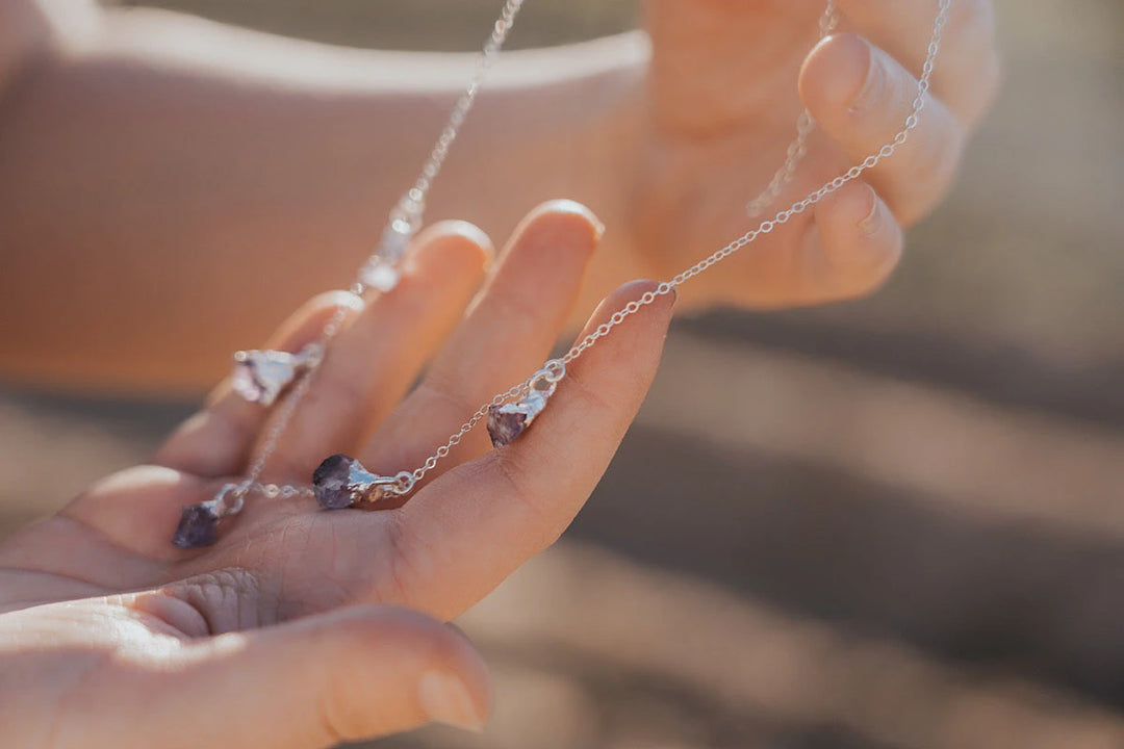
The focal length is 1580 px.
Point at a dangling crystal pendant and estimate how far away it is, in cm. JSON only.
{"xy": [271, 371], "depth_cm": 27.9}
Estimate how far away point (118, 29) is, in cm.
34.0
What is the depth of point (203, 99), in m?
0.327
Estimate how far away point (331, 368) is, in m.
0.281
